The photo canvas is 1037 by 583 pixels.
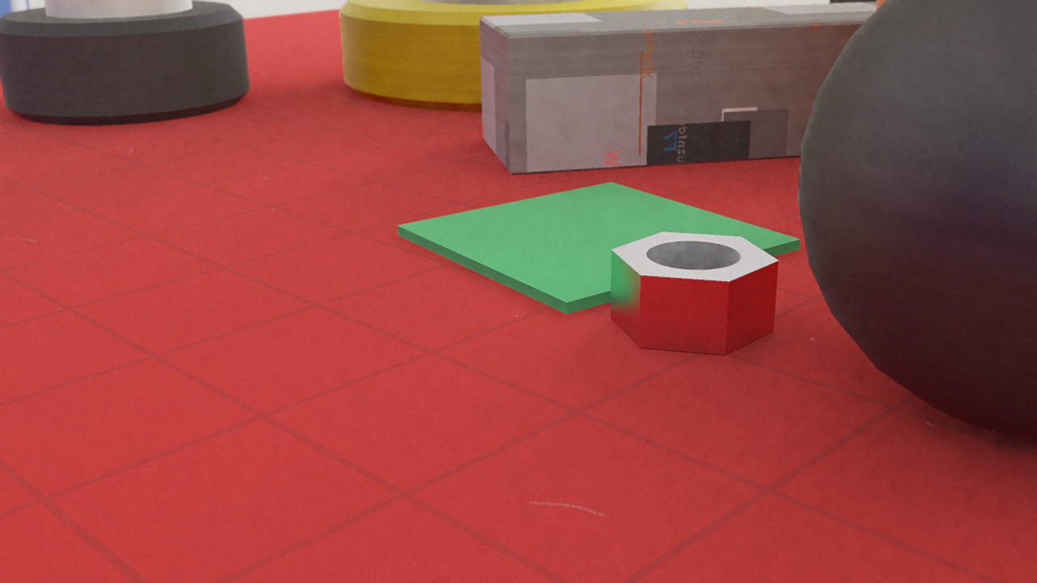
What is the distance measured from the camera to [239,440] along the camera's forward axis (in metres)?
0.164

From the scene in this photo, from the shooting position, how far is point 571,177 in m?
0.308

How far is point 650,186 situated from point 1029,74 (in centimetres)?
17.3

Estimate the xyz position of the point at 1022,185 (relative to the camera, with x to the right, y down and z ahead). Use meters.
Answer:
(0.057, -0.012, 0.126)

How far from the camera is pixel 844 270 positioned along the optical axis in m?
0.148

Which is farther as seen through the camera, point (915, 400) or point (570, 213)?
point (570, 213)

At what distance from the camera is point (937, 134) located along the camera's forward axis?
0.432 ft

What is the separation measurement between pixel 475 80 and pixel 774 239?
176mm

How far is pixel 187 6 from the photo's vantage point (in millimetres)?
413

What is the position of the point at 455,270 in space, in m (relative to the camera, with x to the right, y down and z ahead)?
(-0.013, -0.005, 0.235)

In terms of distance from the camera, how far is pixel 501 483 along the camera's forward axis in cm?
15.1

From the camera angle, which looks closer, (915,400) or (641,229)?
(915,400)

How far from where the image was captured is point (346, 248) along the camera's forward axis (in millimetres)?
250

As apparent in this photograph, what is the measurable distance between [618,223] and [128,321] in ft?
0.360

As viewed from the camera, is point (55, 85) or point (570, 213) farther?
point (55, 85)

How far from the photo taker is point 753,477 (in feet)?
0.496

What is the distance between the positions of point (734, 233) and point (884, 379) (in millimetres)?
74
